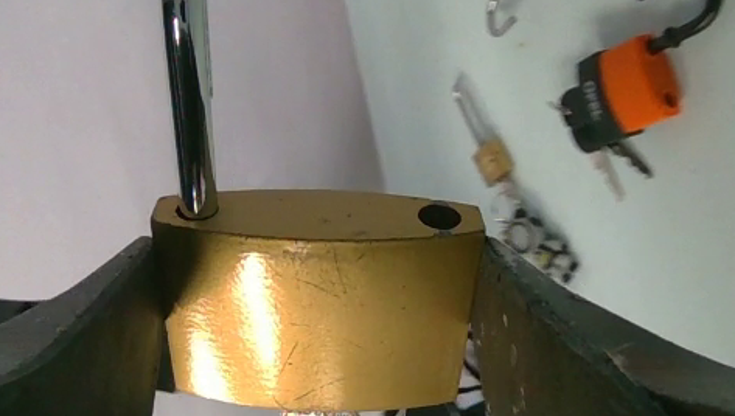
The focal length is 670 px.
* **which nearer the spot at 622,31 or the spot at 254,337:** spot at 254,337
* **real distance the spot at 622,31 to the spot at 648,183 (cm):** 8.1
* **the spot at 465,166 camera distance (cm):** 53.8
